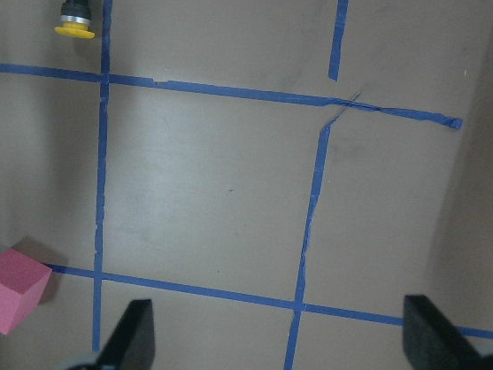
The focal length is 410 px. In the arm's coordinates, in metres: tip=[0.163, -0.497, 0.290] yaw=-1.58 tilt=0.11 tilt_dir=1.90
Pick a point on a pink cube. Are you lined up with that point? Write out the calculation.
Pink cube: pixel (8, 285)
Where the gripper would land: (286, 173)
Error right in the picture ~ -0.304 m
Error up in the picture ~ -0.113 m
Picture right, in the arm's axes = (cos(yaw), sin(yaw)) = (cos(-1.58), sin(-1.58)) = (-0.009, -1.000)
Picture up, in the arm's axes = (-sin(yaw), cos(yaw)) = (1.000, -0.009)
Move = error right * picture right + error up * picture up = -0.304 * (-0.009, -1.000) + (-0.113) * (1.000, -0.009) = (-0.110, 0.305) m
Target = tip + move = (0.163, -0.497) + (-0.110, 0.305) = (0.053, -0.192) m
Length of the move = sqrt((-0.110)**2 + 0.305**2) = 0.324 m
Lined up (within 0.02 m)? 0.324 >= 0.02, so no
